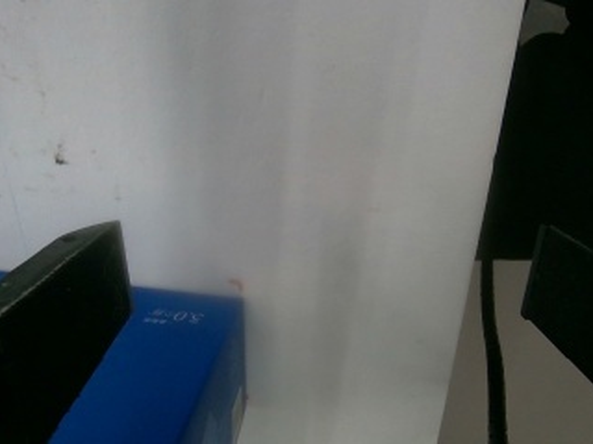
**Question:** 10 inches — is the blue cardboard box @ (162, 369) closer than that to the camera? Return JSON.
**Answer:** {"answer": true}

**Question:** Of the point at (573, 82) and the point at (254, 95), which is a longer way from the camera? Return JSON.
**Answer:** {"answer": "point at (573, 82)"}

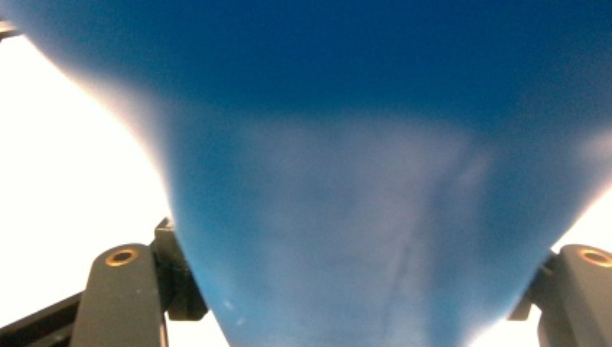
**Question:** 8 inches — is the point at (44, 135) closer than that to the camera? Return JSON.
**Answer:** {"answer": false}

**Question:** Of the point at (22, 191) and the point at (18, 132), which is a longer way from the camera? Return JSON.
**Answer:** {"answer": "point at (18, 132)"}

